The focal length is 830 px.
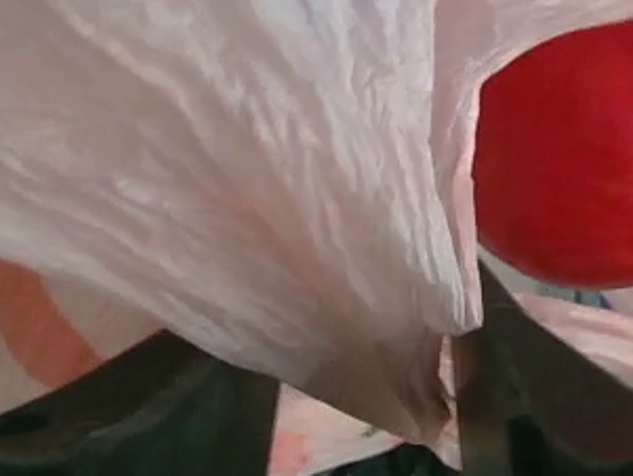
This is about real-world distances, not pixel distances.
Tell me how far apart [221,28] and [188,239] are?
2.7 cm

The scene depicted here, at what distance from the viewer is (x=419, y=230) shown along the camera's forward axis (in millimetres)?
105

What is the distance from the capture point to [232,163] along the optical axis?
0.335ft

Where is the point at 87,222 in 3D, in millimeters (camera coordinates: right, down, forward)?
(-28, -2, 105)

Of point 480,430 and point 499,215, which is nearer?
point 480,430

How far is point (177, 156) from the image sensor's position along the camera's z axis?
10.3cm

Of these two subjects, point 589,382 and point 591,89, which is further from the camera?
point 591,89

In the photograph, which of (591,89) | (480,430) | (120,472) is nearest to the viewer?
(120,472)

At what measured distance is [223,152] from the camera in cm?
10.2

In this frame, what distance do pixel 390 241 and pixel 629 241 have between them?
0.091m

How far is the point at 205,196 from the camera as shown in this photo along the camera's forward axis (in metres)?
0.105

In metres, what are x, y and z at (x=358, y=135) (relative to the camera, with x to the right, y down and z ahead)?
(0.005, -0.013, 0.103)

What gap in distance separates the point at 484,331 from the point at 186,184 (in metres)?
0.042

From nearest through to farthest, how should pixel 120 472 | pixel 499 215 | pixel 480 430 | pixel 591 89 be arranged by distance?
pixel 120 472, pixel 480 430, pixel 591 89, pixel 499 215

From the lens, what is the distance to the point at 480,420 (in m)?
0.096

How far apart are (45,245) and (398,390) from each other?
0.163 feet

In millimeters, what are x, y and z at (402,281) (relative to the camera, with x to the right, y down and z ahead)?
(11, 5, 106)

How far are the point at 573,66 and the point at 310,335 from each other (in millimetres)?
90

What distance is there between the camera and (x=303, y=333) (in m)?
0.111

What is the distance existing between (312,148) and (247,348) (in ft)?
0.093

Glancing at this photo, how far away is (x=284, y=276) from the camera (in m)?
0.108

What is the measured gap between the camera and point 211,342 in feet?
0.333
